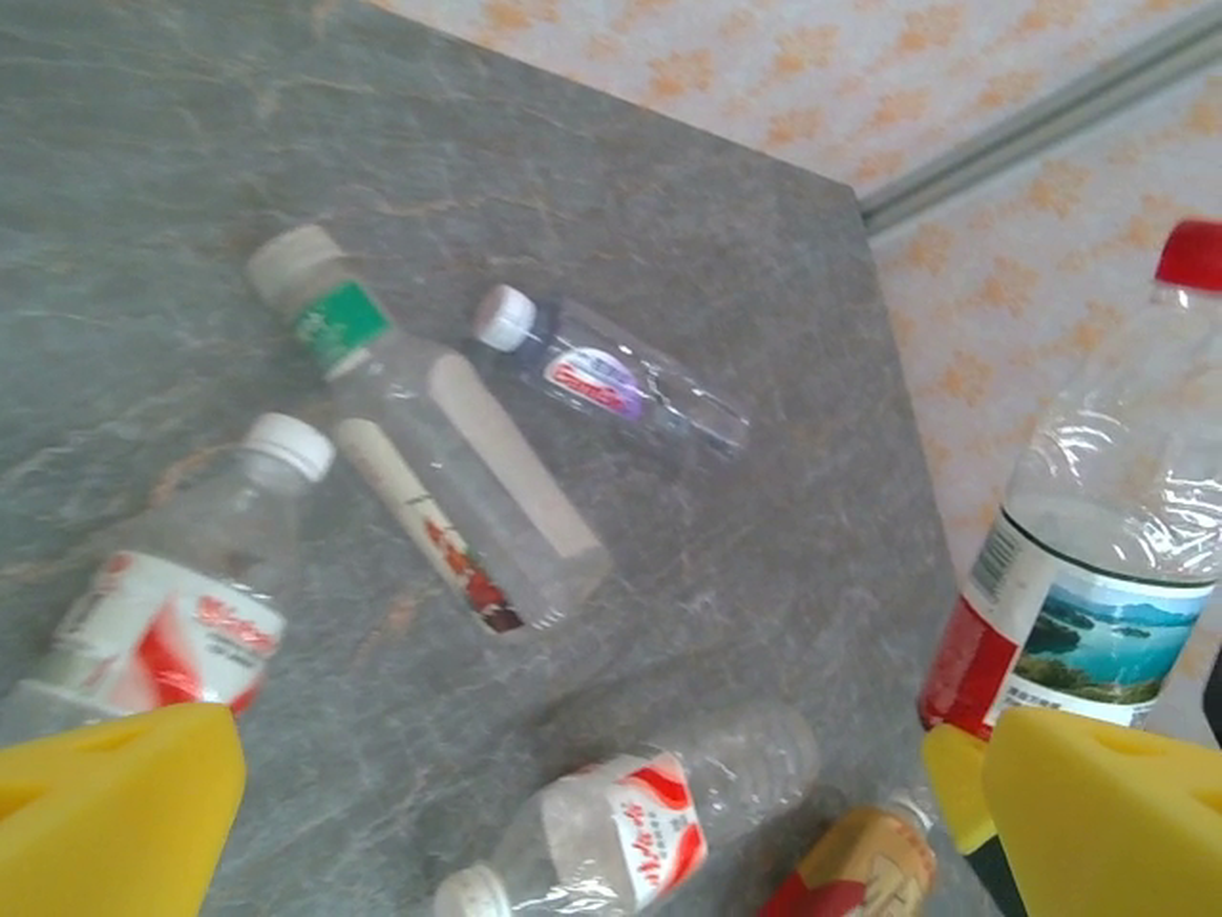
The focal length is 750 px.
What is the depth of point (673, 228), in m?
0.556
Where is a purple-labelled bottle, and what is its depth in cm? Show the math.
Pixel: (575, 354)
Edges: (590, 415), (634, 337)
Apparent size = √((634 − 590)² + (415 − 337)²) = 90 px
Physical size ≈ 5.0 cm
Depth = focal length × physical size / apparent size = 750 × 5.0 / 90 = 41.7 cm
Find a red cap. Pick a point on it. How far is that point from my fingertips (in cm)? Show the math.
Where the fingertips would meet: at (611, 738), depth ≈ 9.4 cm
Red cap: at (1190, 262), depth ≈ 21.1 cm
Forward = object depth − fingertip depth = 21.1 − 9.4 = 11.7 cm
Right of the fingertips ≈ 16.6 cm
Down from the fingertips ≈ -9.1 cm
Total distance = √(forward² + right² + down²) = √(11.7² + 16.6² + (-9.1)²) = 22.3 cm
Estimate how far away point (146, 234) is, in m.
0.319
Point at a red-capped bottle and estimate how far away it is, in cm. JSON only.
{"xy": [1089, 587], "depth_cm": 23.3}
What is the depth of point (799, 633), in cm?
53.7
